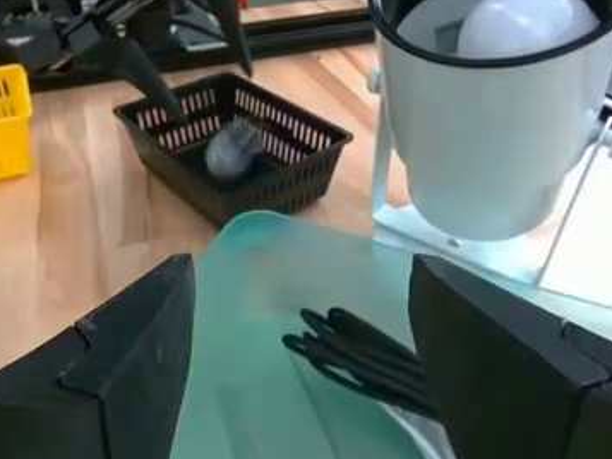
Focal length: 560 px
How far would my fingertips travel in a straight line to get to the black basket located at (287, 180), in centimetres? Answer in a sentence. The fingertips are 26.3 cm from the black basket located at (287, 180).
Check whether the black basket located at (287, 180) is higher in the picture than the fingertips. Yes.
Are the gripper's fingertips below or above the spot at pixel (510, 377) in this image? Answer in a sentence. The gripper's fingertips appear above the spot at pixel (510, 377) in the image.
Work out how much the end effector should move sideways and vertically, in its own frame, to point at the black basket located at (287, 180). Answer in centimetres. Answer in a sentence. To line the gripper up with the black basket located at (287, 180) in its own frame, it should move 0.8 cm right and 6.9 cm down.
